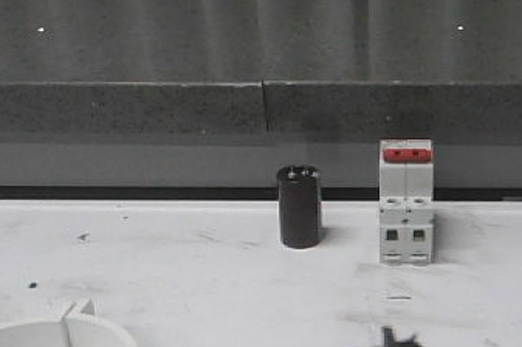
Which vertical edge of the frame is not the closest one to the white breaker, right or left?
Answer:
Left.
Could the gripper sweep through the whole right half of the photo and hit the white breaker?
Answer:
Yes.
